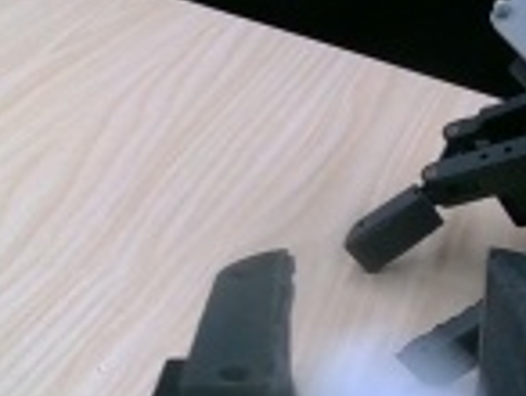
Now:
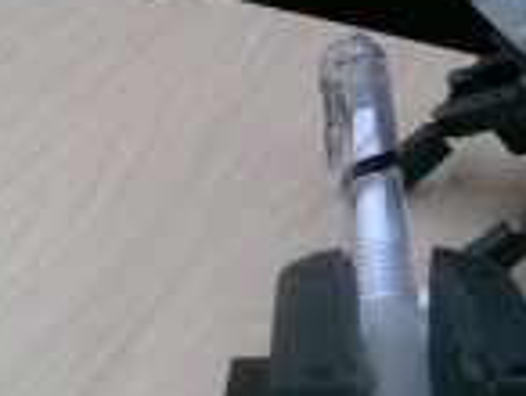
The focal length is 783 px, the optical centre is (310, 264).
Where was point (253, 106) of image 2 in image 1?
[207, 134]
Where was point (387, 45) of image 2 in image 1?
[372, 70]
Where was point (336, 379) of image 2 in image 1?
on the gripper
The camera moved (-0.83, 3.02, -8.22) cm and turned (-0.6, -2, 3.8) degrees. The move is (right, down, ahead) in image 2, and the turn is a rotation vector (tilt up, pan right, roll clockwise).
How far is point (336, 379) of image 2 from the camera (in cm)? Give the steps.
In image 1: it moves with the camera, so can't triangulate
Estimated depth ≈ 7.8 cm
